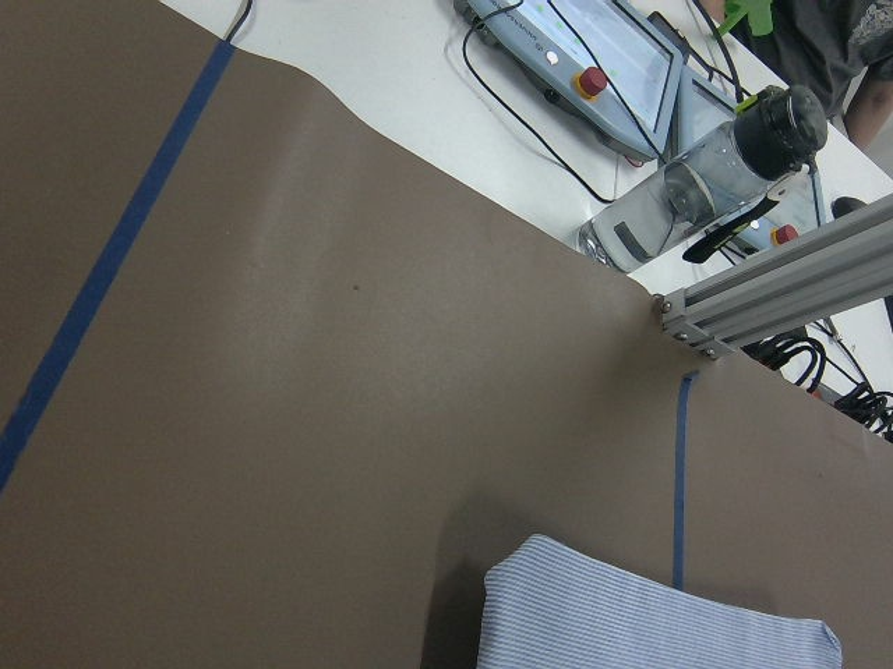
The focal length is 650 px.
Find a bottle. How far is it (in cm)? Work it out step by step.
Position in the image: (733, 166)
Endpoints: (683, 154), (728, 214)
Size in the image = sqrt((728 - 683)**2 + (214 - 154)**2) = 75 px
Real size ~ 6.6 cm
Depth = focal length * real size / size in the image = 650 * 6.6 / 75 = 57.2 cm
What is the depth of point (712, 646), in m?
0.433
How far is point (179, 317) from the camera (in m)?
0.318
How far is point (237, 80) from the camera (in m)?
0.382
